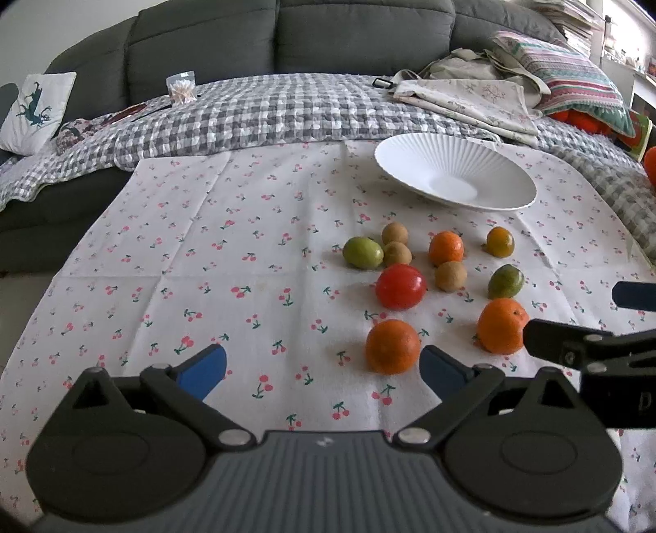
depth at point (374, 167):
15.7 inches
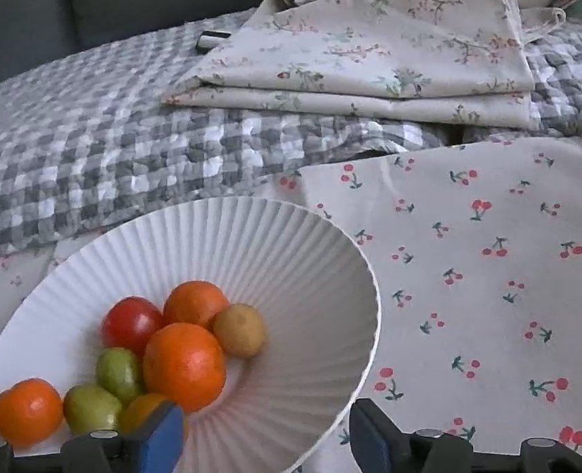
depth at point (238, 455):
7.5 inches
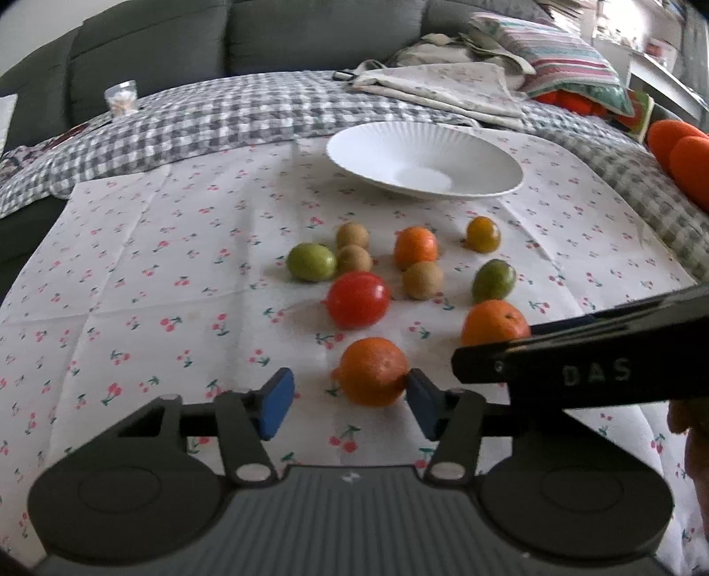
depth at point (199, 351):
7.6 inches
